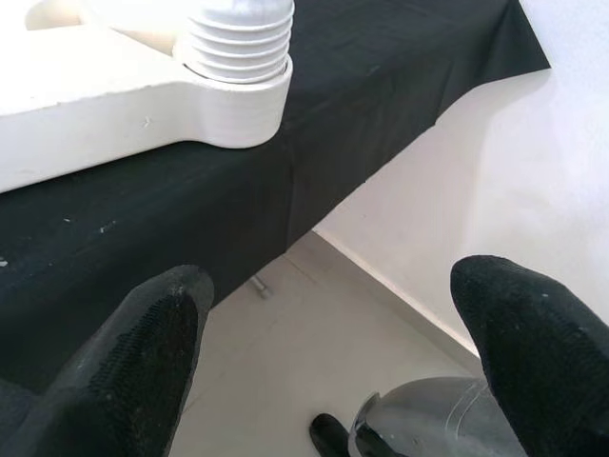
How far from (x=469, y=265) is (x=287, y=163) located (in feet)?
0.62

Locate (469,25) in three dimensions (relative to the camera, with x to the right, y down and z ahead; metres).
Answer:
(0.181, -0.227, 0.433)

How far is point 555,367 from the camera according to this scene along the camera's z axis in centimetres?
6.8

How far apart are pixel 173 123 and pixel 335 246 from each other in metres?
0.78

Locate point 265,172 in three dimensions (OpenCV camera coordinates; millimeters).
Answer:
(-28, -35, 251)

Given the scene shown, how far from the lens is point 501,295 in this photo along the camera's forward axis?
81 mm

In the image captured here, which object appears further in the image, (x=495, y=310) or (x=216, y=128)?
(x=216, y=128)

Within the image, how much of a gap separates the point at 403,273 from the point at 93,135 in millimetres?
797

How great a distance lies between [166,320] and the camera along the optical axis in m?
0.07

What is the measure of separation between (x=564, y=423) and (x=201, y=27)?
0.658ft

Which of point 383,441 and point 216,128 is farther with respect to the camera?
point 383,441

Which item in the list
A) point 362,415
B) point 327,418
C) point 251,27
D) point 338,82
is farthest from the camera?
point 327,418

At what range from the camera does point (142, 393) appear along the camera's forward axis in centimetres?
6.5

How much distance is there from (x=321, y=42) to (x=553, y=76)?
1.185 ft

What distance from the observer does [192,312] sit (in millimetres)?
84

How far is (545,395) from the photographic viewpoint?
0.225 ft

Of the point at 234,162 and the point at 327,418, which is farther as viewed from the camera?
the point at 327,418

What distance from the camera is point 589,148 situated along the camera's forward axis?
53.4 cm

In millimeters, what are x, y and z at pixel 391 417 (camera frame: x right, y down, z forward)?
(87, 197, 400)

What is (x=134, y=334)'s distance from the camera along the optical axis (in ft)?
0.23

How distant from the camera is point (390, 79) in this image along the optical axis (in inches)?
13.54

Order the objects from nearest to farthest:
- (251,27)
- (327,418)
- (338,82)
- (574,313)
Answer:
1. (574,313)
2. (251,27)
3. (338,82)
4. (327,418)

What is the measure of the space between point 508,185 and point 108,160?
61.1 cm
